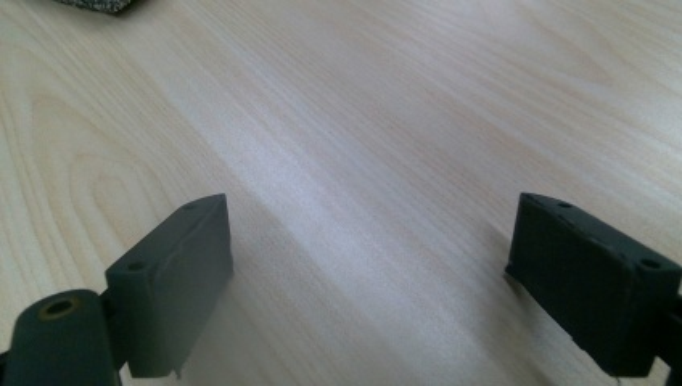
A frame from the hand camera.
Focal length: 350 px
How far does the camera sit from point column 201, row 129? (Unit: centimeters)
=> Looks like 12.7cm.
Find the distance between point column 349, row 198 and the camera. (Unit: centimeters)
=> Approximately 11.3cm.
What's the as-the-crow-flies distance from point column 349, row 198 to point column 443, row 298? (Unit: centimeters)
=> Looks like 4.1cm.
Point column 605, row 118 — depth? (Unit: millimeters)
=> The depth is 127mm.
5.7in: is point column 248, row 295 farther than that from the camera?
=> Nope.
